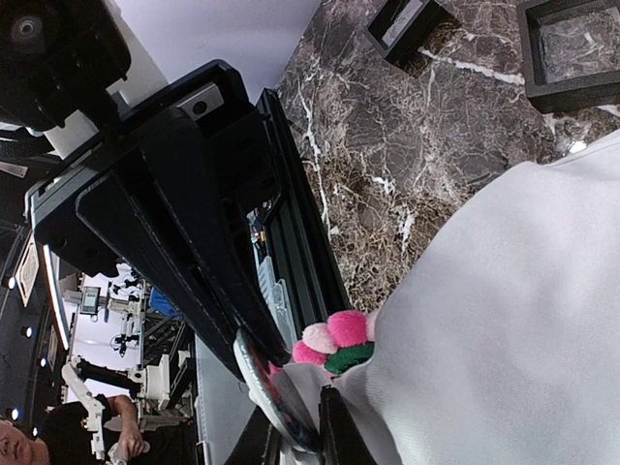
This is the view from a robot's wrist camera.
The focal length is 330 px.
From the viewpoint of this photo, the point at (575, 187) is 9.4 centimetres away.
The distance between the lens and the point at (159, 257) is 9.0 centimetres.
In this photo, of the point at (401, 191) and the point at (542, 276), the one closer to the camera is the point at (542, 276).
The camera sees the point at (35, 64) at a depth of 5.3 centimetres.
The point at (305, 126) appears at a camera distance of 40.9 centimetres.
In camera coordinates, the point at (365, 339) has a depth of 13.5 centimetres.
